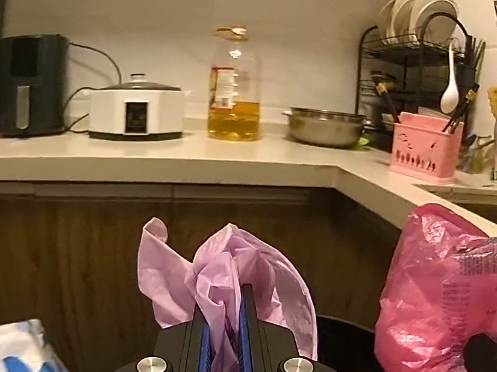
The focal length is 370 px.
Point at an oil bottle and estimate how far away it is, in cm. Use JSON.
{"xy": [235, 88], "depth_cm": 102.1}
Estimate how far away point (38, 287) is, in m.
0.749
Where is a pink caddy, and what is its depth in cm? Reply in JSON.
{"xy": [425, 142], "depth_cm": 69.5}
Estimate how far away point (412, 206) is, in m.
0.484
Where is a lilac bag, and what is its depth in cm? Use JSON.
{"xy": [229, 275], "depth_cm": 12.3}
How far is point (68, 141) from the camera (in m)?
0.852
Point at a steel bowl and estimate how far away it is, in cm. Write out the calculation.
Position in the image: (326, 124)
Edge pixels: (287, 124), (361, 133)
Apparent span = √((361 − 287)² + (133 − 124)²) = 75 px
Physical span ≈ 23.9 cm
Distance = focal length × physical span ÷ apparent span = 370 × 23.9 ÷ 75 = 117.9 cm
